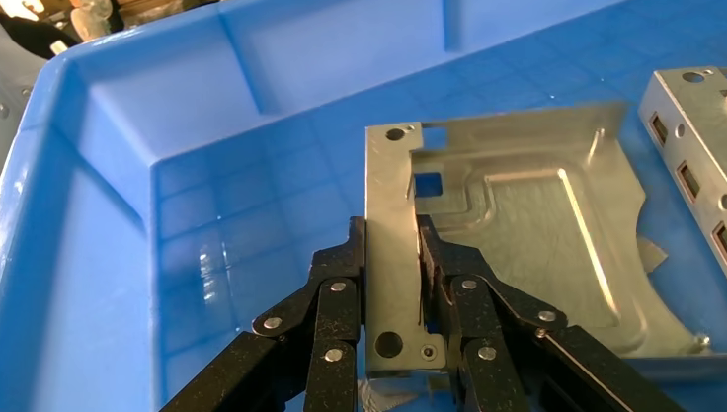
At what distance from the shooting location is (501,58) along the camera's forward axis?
0.357 metres

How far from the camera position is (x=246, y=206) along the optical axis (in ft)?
0.934

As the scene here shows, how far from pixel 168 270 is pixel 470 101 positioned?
240 mm

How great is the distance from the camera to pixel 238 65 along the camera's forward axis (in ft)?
0.997

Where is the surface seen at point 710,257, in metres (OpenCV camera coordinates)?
(0.167, 0.025, 0.204)

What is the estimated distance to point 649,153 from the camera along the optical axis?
0.826ft

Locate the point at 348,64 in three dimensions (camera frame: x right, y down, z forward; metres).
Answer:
(-0.012, -0.108, 0.333)

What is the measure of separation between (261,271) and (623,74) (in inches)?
11.64

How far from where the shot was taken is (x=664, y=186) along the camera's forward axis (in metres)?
0.234

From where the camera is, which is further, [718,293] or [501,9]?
[501,9]

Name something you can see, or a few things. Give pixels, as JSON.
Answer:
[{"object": "blue bin", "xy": [89, 275]}]

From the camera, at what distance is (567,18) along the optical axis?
0.379 m

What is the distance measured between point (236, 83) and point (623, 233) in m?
0.263

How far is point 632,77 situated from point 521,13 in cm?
10.2

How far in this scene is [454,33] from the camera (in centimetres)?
35.0

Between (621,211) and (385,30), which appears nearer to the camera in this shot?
(621,211)

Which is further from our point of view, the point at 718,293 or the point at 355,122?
the point at 355,122

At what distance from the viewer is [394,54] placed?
13.48 inches
